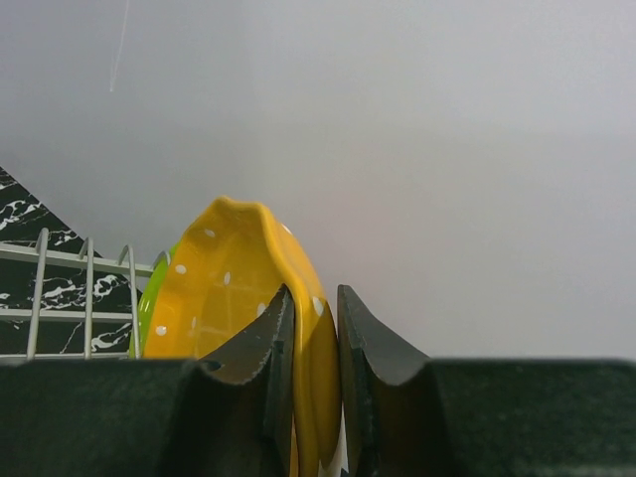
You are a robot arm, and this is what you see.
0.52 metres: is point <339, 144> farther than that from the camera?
No.

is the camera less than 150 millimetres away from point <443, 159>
No.

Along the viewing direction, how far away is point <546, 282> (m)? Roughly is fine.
0.37

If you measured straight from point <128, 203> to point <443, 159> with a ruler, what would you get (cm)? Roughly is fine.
40

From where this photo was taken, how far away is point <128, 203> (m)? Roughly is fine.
0.51

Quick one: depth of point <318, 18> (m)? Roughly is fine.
0.34

